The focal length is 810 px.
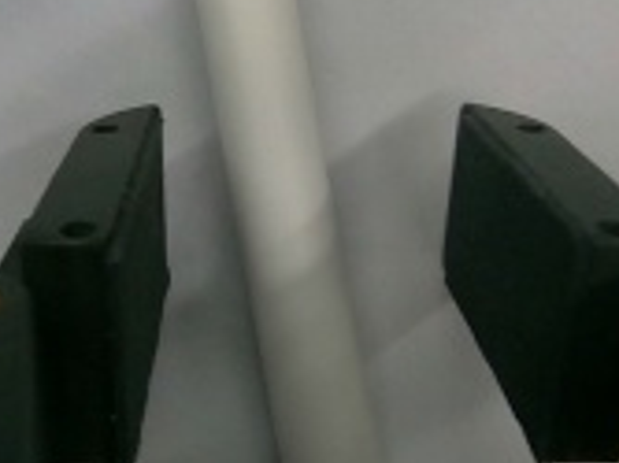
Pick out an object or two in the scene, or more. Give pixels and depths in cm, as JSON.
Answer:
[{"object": "white pen", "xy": [283, 224], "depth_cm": 10.5}]

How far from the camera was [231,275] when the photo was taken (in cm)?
11.3

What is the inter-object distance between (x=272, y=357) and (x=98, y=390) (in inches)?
1.46

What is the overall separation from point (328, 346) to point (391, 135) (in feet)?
0.103

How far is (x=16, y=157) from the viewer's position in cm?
11.2

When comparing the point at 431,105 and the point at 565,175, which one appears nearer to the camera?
the point at 565,175

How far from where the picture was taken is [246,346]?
113 mm

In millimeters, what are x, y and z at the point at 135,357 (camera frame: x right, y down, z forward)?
(-17, 12, 77)

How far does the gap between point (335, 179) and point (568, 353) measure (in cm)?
5.1

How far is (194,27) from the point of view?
11.3 cm

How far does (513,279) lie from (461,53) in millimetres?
46

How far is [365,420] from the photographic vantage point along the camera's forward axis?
10.8 cm

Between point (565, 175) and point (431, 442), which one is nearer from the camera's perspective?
point (565, 175)

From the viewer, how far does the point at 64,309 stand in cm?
6.9

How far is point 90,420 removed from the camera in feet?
0.239

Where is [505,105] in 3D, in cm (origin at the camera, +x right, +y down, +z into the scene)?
(2.7, -1.8, 11.5)

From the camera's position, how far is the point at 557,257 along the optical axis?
71 millimetres

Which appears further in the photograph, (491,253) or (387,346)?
(387,346)
